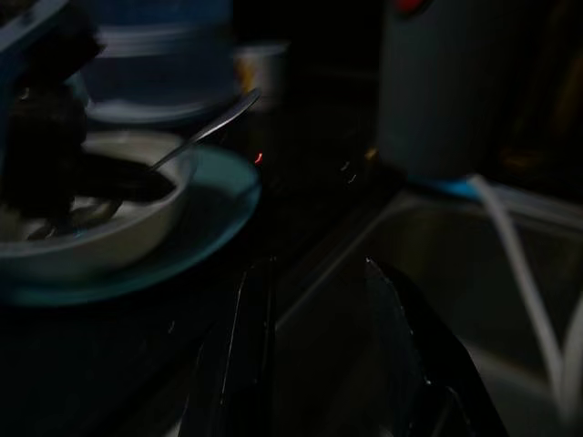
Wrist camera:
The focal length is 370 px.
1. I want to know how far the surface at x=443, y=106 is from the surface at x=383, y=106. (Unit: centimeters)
Around 6.1 centimeters.
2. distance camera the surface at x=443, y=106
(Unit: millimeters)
Maybe 314 millimeters.
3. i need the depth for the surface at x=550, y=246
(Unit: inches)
Its depth is about 13.0 inches.
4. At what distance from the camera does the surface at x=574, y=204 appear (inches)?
It's about 12.8 inches away.
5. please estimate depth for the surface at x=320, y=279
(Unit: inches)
11.1 inches or so.
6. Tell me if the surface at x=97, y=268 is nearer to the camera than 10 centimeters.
No
